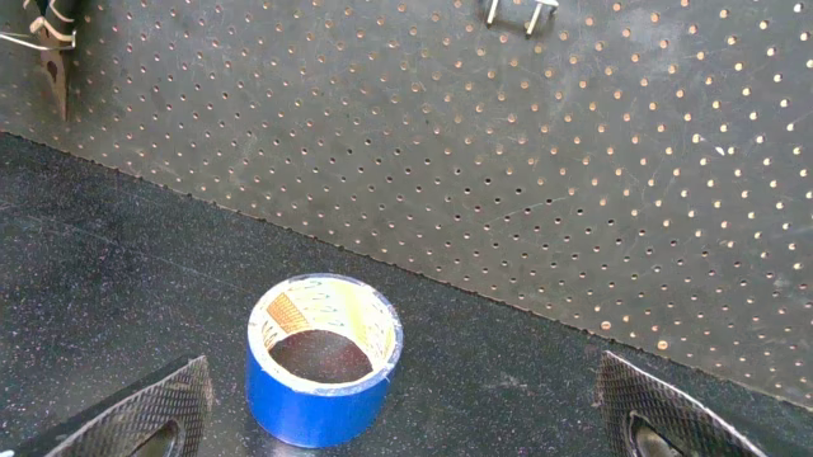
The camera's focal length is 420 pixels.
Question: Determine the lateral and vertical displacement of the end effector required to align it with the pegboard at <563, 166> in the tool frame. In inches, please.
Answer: You'd move 4.6 in to the right and 1.3 in down.

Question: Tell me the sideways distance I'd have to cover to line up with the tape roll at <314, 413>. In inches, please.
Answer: That's 1.9 in to the left.

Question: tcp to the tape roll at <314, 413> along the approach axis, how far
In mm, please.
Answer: Roughly 69 mm ahead of the tips.

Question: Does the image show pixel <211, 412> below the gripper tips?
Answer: Yes.

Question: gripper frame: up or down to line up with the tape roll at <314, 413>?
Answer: You'd move down.

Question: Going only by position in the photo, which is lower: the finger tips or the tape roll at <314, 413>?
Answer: The tape roll at <314, 413> is lower in the photo.

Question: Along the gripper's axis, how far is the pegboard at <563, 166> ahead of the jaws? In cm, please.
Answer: 23.4 cm.

